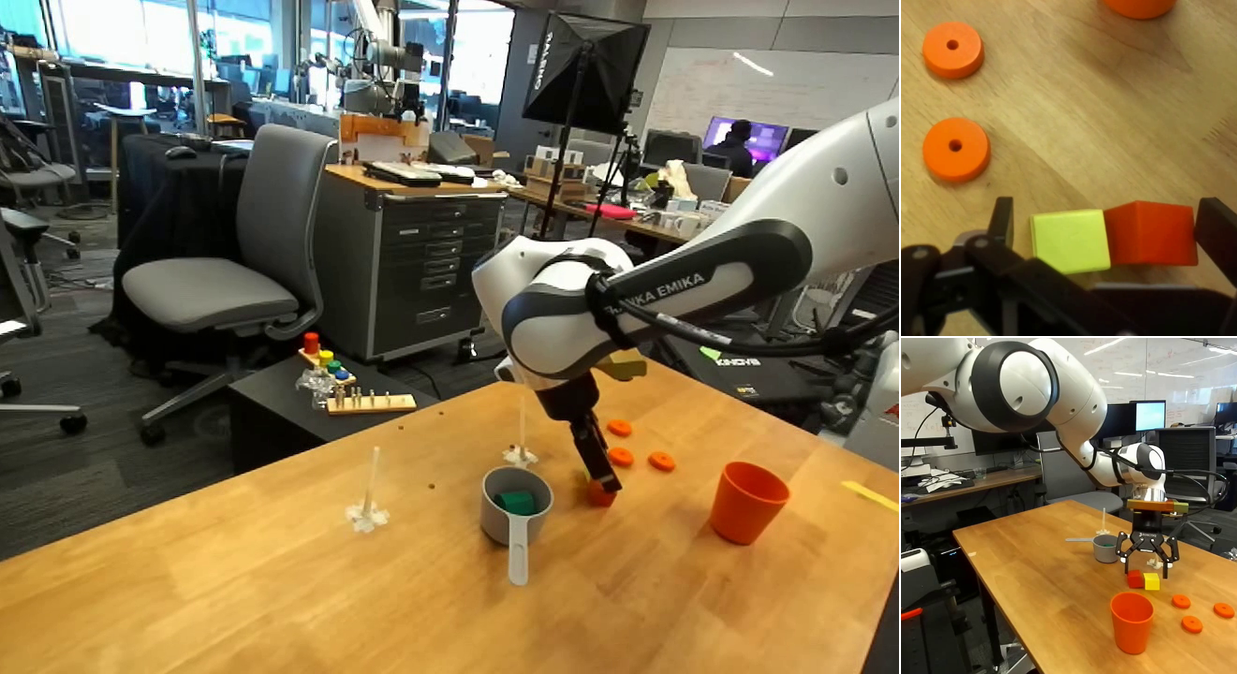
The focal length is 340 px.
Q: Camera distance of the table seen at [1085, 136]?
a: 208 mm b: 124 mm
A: a: 208 mm
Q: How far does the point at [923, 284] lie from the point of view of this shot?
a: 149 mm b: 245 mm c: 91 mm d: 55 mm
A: c: 91 mm
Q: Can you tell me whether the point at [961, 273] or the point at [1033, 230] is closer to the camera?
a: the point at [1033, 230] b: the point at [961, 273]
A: b: the point at [961, 273]
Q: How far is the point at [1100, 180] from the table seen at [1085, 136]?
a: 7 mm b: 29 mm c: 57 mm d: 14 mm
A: b: 29 mm
